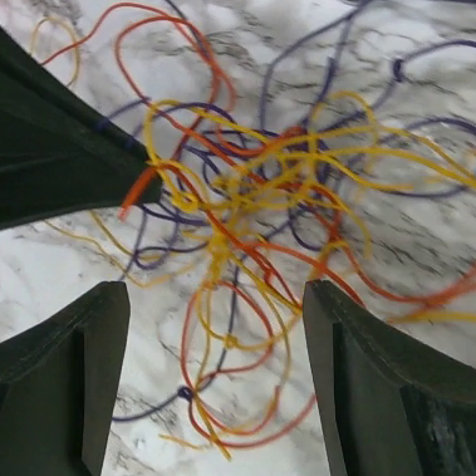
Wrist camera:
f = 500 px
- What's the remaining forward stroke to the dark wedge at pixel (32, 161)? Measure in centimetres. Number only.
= 4.7
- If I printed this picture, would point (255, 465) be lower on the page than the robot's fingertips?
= yes
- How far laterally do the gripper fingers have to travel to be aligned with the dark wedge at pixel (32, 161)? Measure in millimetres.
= left: 65
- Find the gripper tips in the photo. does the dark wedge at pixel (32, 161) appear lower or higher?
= higher
